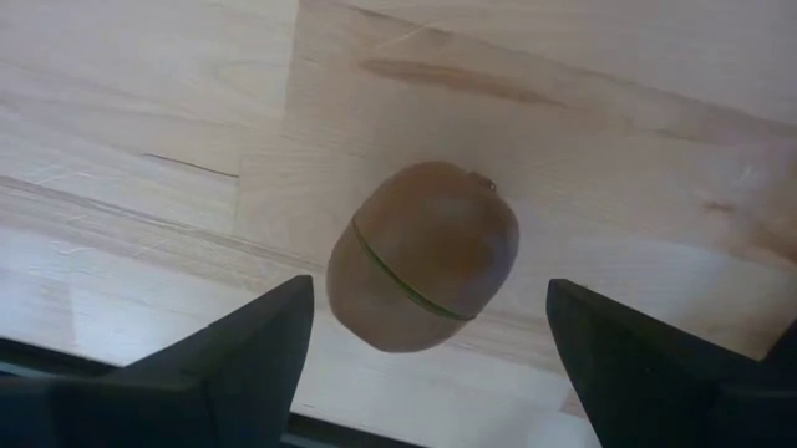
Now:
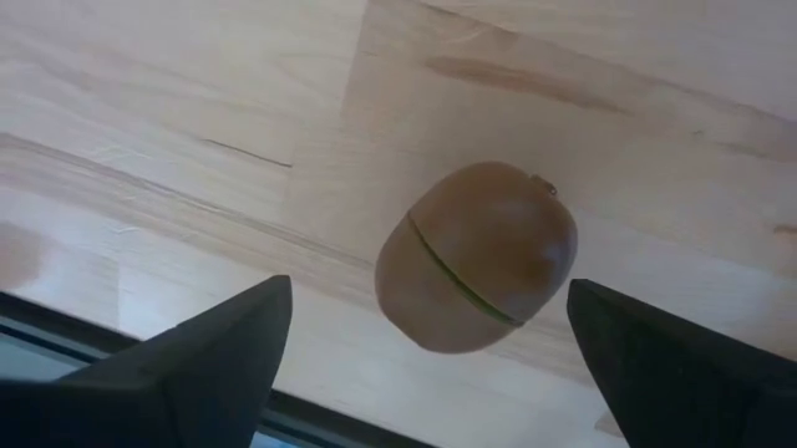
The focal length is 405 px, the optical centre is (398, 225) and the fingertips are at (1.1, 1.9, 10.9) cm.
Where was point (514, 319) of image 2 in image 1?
[463, 315]
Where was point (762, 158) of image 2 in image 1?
[691, 141]
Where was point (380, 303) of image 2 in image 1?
[332, 308]
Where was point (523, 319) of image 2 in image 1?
[472, 314]
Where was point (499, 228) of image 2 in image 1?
[439, 227]
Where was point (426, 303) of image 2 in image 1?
[375, 305]
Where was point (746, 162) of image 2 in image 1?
[676, 146]
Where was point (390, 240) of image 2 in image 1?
[338, 246]
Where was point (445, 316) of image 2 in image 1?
[394, 318]
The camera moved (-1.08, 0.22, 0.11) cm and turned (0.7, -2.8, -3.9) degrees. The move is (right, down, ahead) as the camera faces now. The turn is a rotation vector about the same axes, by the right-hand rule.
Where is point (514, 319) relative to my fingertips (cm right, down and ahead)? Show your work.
In image 1: (463, 315)
Lens distortion: small
Corrected for the turn = (463, 315) rotated by (-0.7, 2.8, 3.9) degrees = (477, 326)
Disparity in x = 477 − 514 = -37 px
Pixels from centre = 477 − 398 = 79 px
Depth = (focal length × move right − pixels from centre × move ahead) / disparity = (405 × (-1.08) − 79 × 0.11) / (-37) = (-437.4 − 8.69) / (-37) = -446.09 / (-37) = 12.1 cm
Right of the camera = (x − centre x) × depth / focal length = (514 − 398) × 12.1 / 405 = 3.5 cm
Down from the camera = (y − centre y) × depth / focal length = (319 − 225) × 12.1 / 405 = 2.8 cm
From the fingertips = (right, down, depth) − fingertips = (3.5, 2.8, 12.1) − (1.1, 1.9, 10.9) = (2.4, 0.9, 1.2) cm
Between the fingers? maybe
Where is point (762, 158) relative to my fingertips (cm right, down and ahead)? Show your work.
In image 1: (691, 141)
Lens distortion: small
Corrected for the turn = (691, 141) rotated by (-0.7, 2.8, 3.9) degrees = (727, 165)
Disparity in x = 727 − 762 = -35 px
Pixels from centre = 727 − 398 = 329 px
Depth = (focal length × move right − pixels from centre × move ahead) / disparity = (405 × (-1.08) − 329 × 0.11) / (-35) = (-437.4 − 36.19) / (-35) = -473.59 / (-35) = 13.5 cm
Right of the camera ≈ 12.3 cm
Down from the camera ≈ -2.3 cm
From the fingertips = (right, down, depth) − fingertips = (12.3, -2.3, 13.5) − (1.1, 1.9, 10.9) = (11.2, -4.2, 2.6) cm
Between the fingers? no
